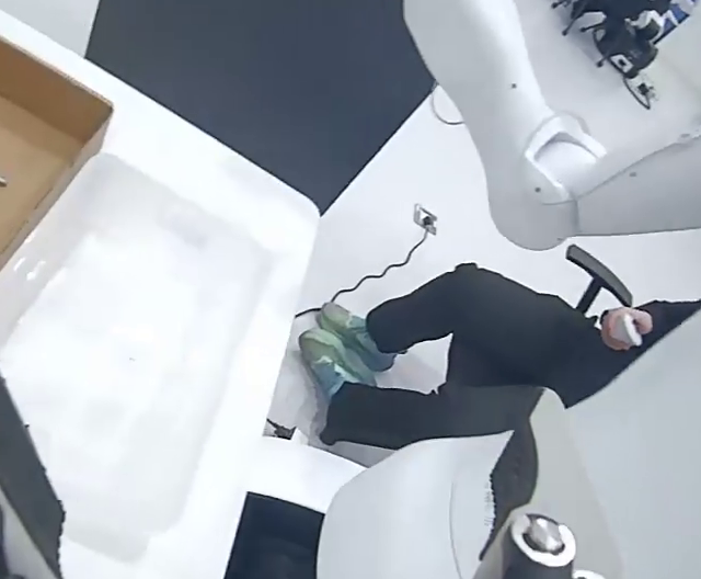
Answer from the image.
| the spot at pixel <292, 155> camera distance | 138 centimetres |
| the spot at pixel <437, 154> camera distance | 281 centimetres |
| the spot at pixel <439, 12> camera distance | 56 centimetres |
| the spot at pixel <700, 92> camera distance | 626 centimetres |
| the spot at pixel <205, 569> camera distance | 42 centimetres |
| the spot at pixel <172, 275> camera distance | 57 centimetres |
| the spot at pixel <172, 275> to the spot at pixel <437, 154> straight line | 241 centimetres |
